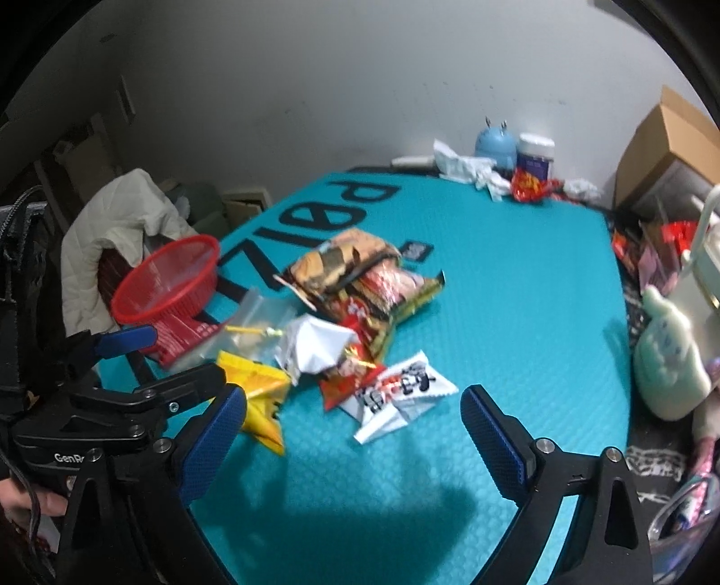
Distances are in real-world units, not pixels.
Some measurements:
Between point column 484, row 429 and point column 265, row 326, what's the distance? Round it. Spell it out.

Twenty centimetres.

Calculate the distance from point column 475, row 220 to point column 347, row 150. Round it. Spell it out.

Forty-five centimetres.

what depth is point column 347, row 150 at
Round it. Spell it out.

Sixty-four centimetres.

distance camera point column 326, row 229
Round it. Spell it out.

Forty centimetres.

